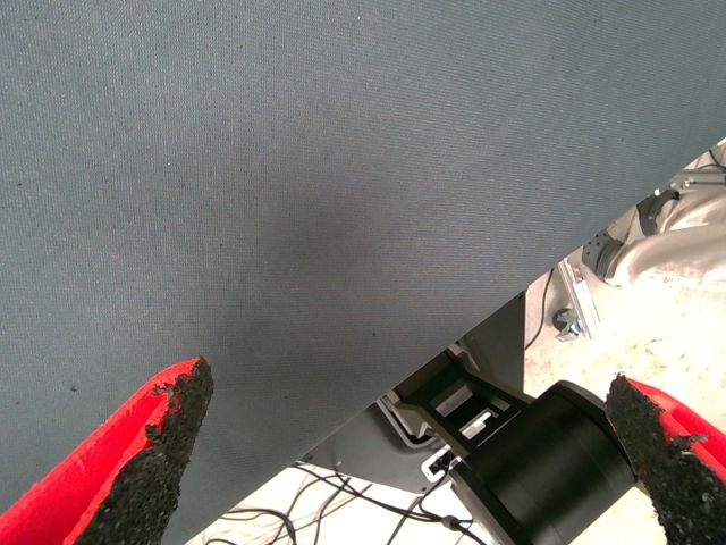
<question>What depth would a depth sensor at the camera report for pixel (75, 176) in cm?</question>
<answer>I'd estimate 13.5 cm.</answer>
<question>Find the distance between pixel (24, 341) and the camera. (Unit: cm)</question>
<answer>Around 14.1 cm.</answer>
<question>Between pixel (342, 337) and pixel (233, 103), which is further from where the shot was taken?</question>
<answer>Probably pixel (342, 337).</answer>
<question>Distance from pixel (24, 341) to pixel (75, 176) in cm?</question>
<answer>Around 5.6 cm, point to point.</answer>
